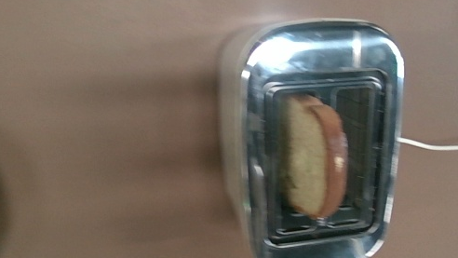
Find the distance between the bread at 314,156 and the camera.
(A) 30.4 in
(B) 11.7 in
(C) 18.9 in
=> B
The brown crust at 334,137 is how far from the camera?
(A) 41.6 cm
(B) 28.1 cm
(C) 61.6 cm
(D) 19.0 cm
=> B
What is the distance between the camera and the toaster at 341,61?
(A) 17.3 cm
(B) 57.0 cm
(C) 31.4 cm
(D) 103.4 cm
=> C
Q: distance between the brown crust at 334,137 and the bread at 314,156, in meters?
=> 0.025 m.
